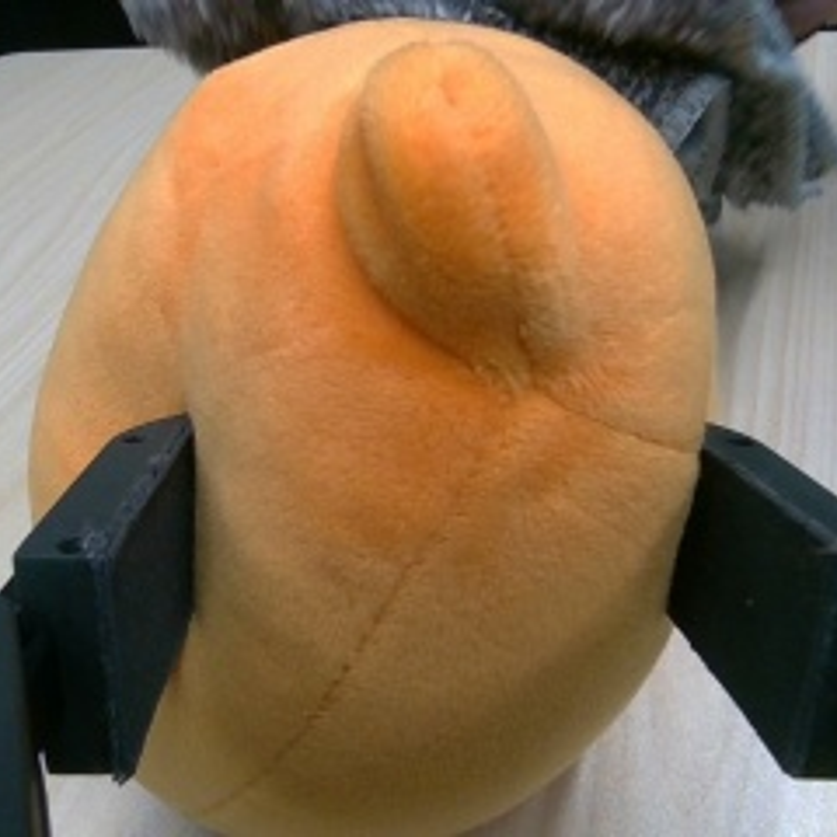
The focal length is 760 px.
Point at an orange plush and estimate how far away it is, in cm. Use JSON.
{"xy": [399, 280], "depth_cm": 7.3}
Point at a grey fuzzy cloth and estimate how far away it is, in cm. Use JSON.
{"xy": [688, 57], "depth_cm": 16.7}
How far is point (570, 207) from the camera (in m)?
0.07
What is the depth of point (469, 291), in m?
0.07
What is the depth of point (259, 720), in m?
0.08
